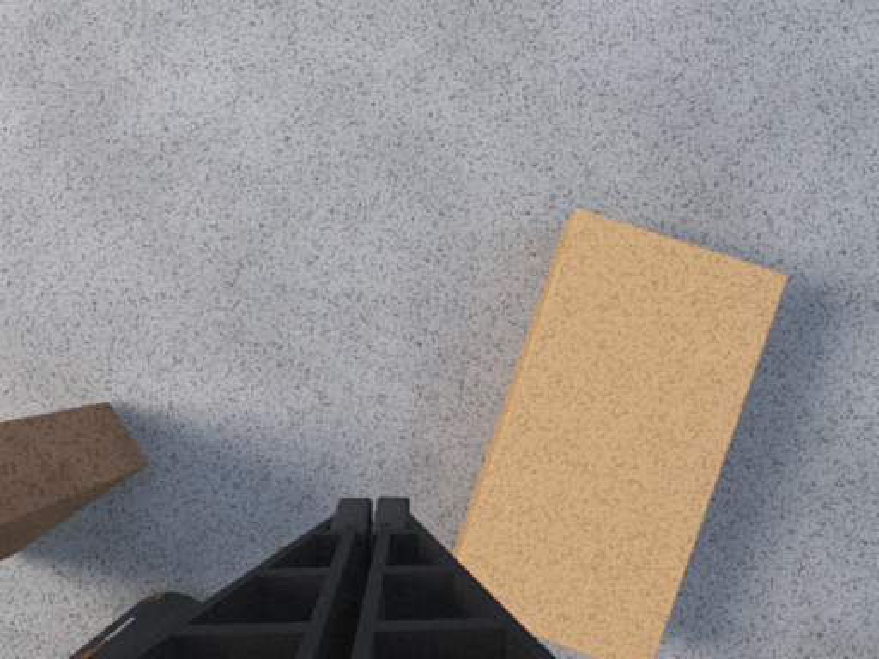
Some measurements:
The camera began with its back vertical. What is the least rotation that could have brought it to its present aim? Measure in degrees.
86
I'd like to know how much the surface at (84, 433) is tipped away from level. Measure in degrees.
90
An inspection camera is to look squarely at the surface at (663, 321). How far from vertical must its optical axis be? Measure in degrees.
0
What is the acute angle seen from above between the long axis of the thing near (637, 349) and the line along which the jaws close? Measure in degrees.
71
